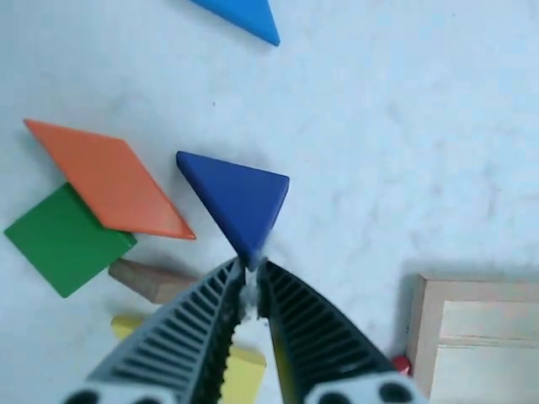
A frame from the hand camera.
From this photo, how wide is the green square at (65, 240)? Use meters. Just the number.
0.034

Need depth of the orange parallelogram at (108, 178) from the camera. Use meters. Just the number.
0.141

